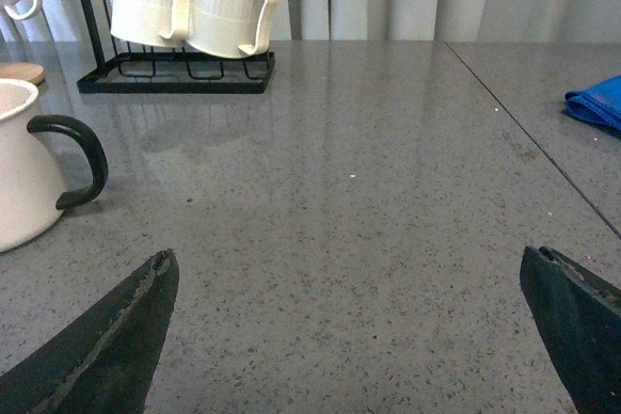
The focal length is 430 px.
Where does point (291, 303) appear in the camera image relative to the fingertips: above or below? below
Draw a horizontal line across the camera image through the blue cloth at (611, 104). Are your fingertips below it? yes
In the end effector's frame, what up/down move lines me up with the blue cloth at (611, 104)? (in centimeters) 8.1 cm down
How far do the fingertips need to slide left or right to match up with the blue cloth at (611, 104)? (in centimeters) 28.3 cm right
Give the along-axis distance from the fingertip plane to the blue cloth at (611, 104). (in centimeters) 29.7 cm
